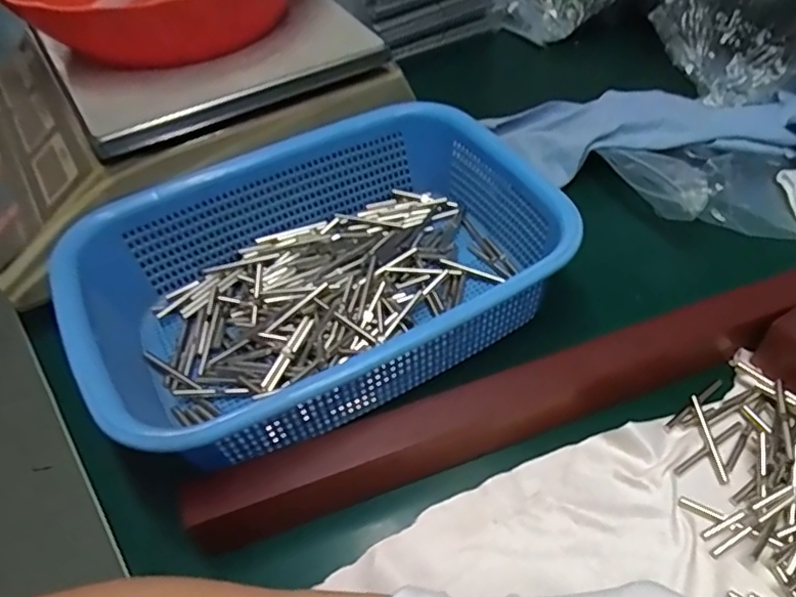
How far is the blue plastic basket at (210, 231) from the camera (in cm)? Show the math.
Opposite edges: (73, 376), (571, 200)
Real span ≈ 33.7 cm
Apparent span = √((571 - 73)² + (376 - 200)²) = 528 px
Focal length ≈ 580 px
Distance from the camera = focal length × real span / apparent span = 580 × 33.7 / 528 = 37.0 cm
